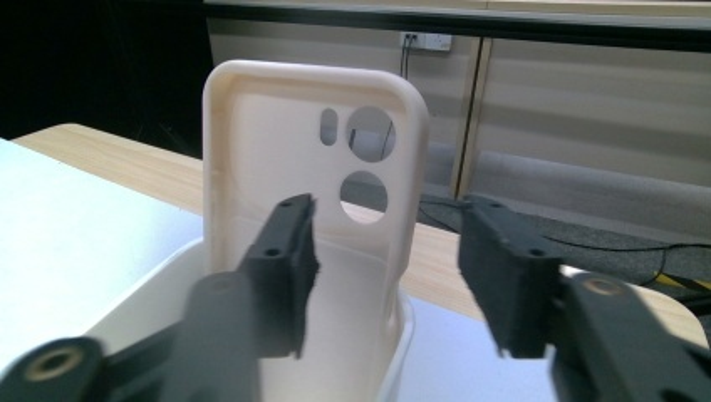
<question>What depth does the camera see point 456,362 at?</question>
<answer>20.7 centimetres from the camera.</answer>
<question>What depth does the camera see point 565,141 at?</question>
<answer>118.9 centimetres from the camera.</answer>
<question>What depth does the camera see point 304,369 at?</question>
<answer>15.3 centimetres from the camera.</answer>
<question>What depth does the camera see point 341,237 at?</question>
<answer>13.1 centimetres from the camera.</answer>
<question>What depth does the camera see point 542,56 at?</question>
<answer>109.2 centimetres from the camera.</answer>
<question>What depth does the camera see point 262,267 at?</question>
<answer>7.1 centimetres from the camera.</answer>
